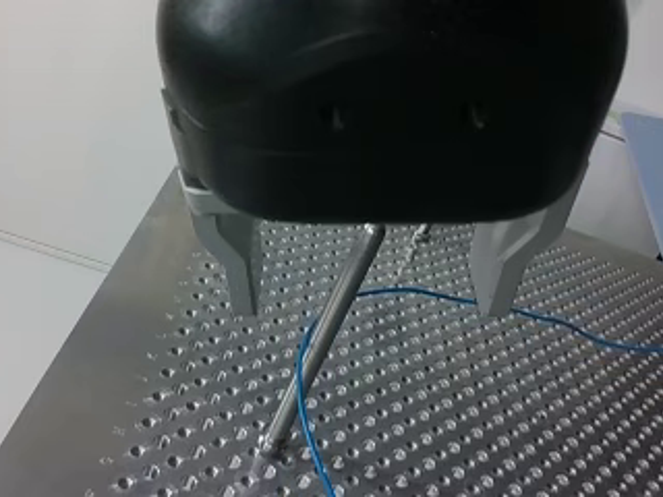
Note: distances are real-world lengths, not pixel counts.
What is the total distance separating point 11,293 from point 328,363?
1065 mm

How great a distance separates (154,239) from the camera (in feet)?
1.583

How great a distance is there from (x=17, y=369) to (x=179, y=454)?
944 millimetres

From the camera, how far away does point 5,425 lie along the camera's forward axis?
1.033 metres

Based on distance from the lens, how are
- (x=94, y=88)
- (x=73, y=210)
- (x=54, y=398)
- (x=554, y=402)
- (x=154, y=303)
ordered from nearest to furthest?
(x=54, y=398) → (x=154, y=303) → (x=554, y=402) → (x=94, y=88) → (x=73, y=210)

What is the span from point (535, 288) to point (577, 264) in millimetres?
117

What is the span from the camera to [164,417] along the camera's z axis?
349 mm

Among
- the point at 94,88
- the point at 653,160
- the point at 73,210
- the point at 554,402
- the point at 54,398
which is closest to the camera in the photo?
the point at 54,398

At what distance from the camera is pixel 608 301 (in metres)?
0.679

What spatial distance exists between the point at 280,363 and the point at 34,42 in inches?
40.36

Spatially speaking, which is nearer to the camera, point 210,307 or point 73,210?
point 210,307

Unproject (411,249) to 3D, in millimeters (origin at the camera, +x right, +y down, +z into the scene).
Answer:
(78, 1, 618)

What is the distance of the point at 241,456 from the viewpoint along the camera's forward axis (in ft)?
1.135

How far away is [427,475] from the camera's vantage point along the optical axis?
1.257 feet

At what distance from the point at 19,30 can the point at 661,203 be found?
1.166 m

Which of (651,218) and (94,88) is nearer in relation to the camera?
(651,218)

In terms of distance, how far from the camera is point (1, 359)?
113.6cm

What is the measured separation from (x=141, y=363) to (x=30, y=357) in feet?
3.006

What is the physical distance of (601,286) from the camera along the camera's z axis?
70.4 centimetres

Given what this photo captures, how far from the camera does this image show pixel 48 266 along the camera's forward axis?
138.4cm

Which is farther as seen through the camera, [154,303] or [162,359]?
[154,303]

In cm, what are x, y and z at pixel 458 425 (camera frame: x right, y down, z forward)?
(8.8, 12.2, 43.2)

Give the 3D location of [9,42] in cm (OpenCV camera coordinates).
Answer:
(-59.8, -38.3, 117.7)
